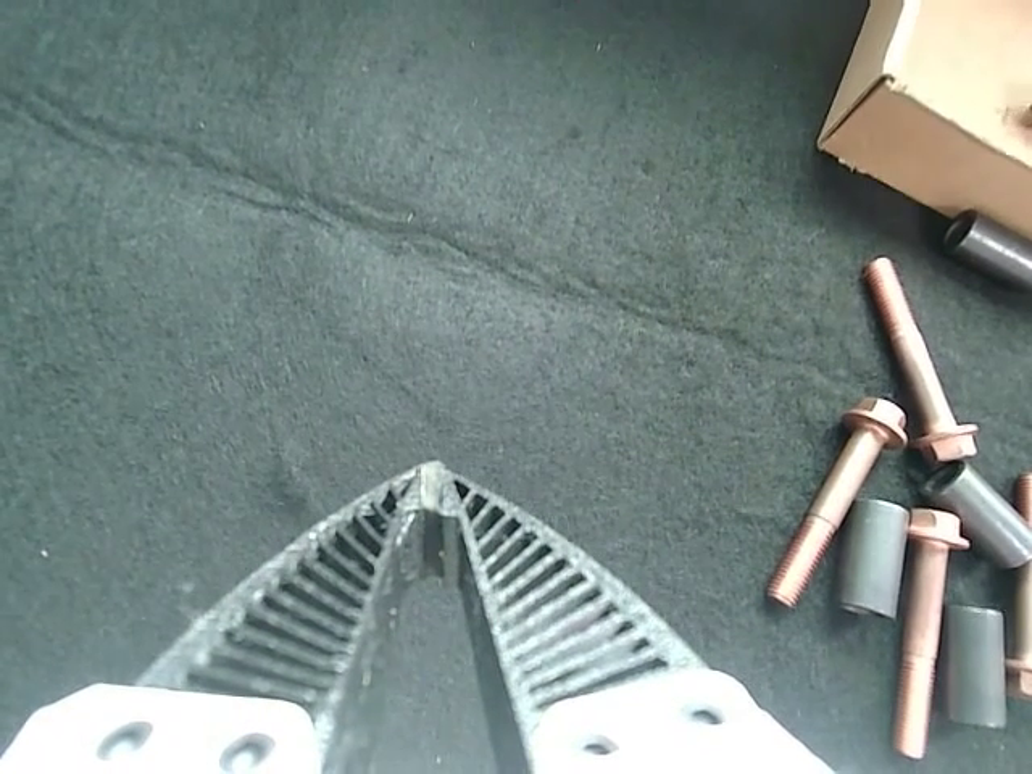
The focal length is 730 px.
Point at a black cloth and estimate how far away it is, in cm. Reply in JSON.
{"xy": [328, 245], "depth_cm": 22.1}
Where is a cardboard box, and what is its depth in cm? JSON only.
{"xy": [929, 116], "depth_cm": 22.6}
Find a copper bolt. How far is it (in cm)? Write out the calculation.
Location: (876, 420)
Edges: (767, 586), (892, 403)
Size in pixels = √((892 - 767)² + (586 - 403)²) = 222 px
Physical size ≈ 6.7 cm
Depth = focal length · physical size / size in pixels = 730 · 6.7 / 222 = 22.0 cm
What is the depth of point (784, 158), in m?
0.25
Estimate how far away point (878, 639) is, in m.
0.22
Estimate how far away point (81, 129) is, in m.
0.22
